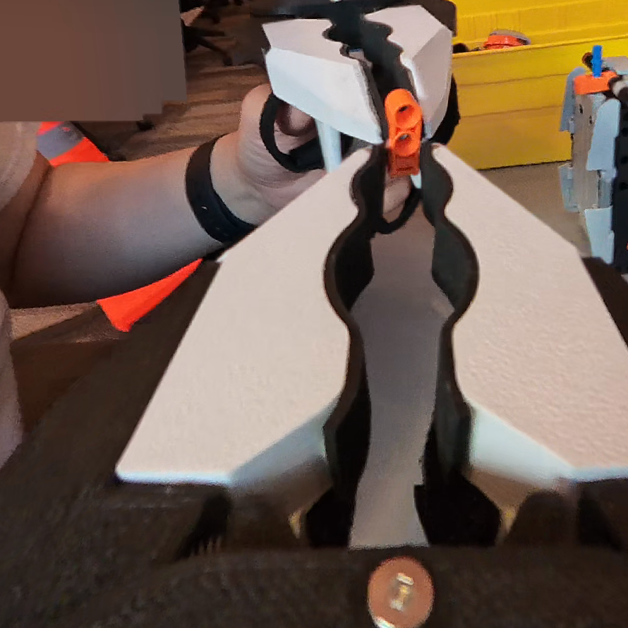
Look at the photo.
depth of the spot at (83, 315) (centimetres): 126
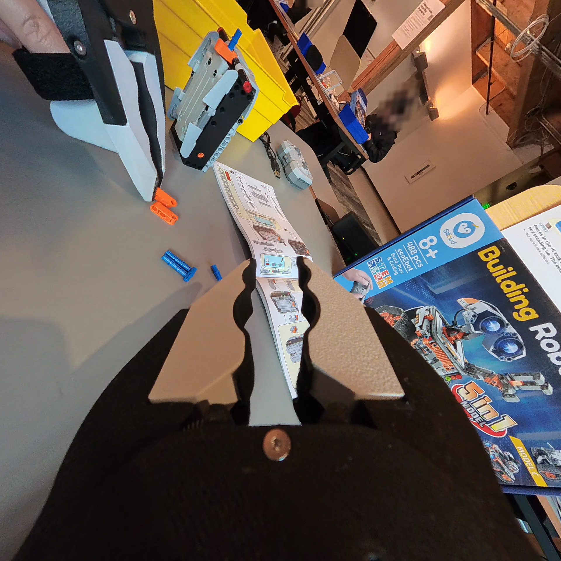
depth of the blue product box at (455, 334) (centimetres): 30
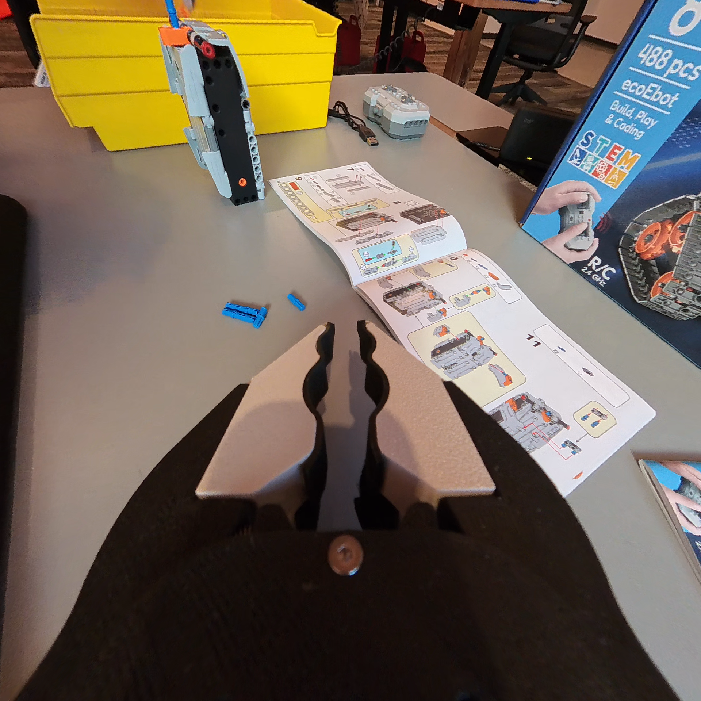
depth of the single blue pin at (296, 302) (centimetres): 22
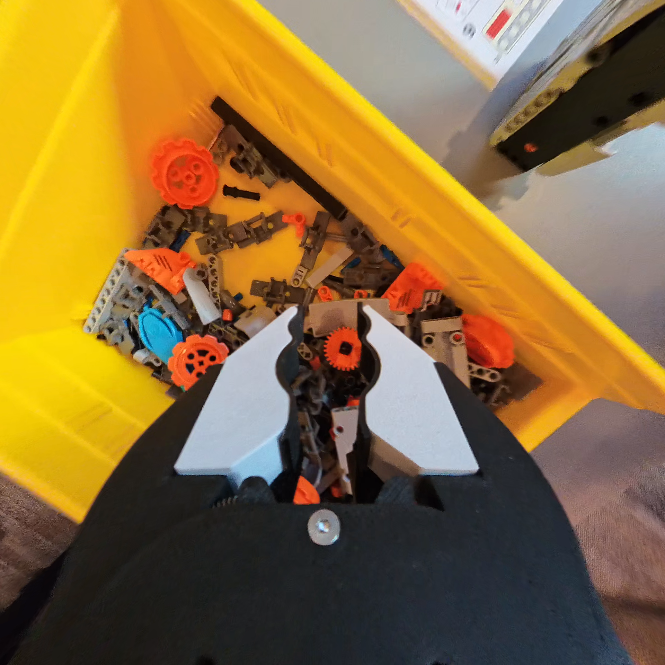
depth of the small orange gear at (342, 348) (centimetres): 19
